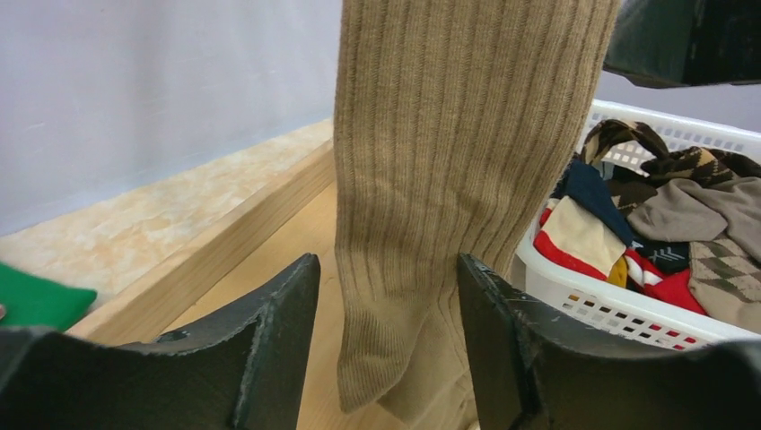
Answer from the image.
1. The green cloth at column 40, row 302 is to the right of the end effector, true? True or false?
False.
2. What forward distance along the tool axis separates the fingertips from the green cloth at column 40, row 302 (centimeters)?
6.3
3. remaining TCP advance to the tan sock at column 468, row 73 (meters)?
0.022
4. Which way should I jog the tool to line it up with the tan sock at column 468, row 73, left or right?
right
